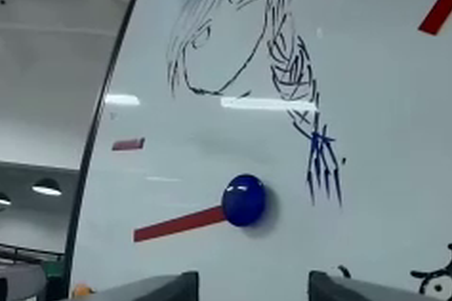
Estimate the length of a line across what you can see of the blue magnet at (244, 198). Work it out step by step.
Actual size: about 2.7 cm
Edge pixels: (244, 176), (244, 225)
Size in the image = 225 - 176 = 49 px
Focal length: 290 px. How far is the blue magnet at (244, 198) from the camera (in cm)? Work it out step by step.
Distance = focal length * actual size / size in the image = 290 * 2.7 / 49 = 16.0 cm
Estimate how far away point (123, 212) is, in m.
0.239
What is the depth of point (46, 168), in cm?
332.2
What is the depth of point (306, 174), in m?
0.148
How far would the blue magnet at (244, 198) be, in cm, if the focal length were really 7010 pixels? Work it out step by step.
Distance = focal length * actual size / size in the image = 7010 * 2.7 / 49 = 386.3 cm
